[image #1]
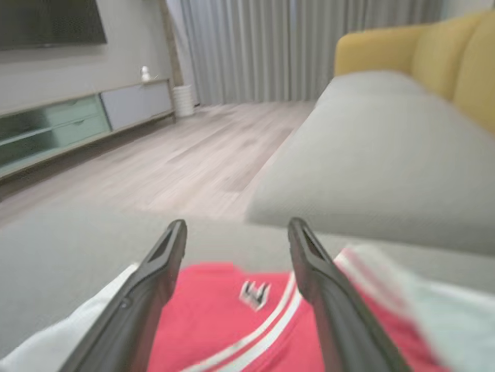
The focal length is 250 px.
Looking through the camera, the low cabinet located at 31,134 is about 1.65 m away.
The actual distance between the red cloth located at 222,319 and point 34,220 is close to 0.47 m.
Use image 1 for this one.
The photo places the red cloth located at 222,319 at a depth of 0.20 m.
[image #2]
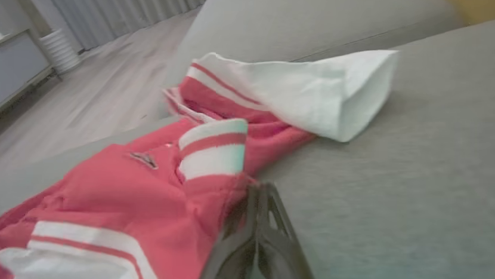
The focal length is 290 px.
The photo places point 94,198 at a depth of 0.18 m.
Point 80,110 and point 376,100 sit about 1.99 m from each other.
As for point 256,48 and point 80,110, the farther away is point 80,110.
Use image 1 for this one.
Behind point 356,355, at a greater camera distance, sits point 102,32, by 2.29 m.
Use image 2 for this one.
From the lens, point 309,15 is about 0.55 m away.
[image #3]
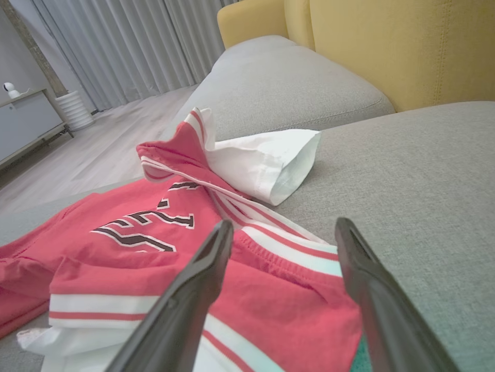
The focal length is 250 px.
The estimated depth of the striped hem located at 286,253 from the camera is 0.15 m.
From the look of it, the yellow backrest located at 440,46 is 0.39 m from the camera.
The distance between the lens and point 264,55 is 1.20 m.
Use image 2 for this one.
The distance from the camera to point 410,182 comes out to 0.16 m.
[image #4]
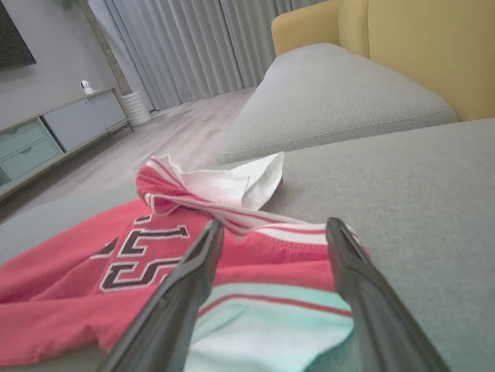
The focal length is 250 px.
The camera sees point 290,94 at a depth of 0.79 m.
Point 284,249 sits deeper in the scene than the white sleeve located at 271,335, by 0.03 m.
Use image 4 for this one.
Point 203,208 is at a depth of 0.22 m.
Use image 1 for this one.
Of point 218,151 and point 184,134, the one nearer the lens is point 218,151.
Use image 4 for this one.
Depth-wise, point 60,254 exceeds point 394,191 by 0.04 m.
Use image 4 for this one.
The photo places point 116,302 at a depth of 0.18 m.
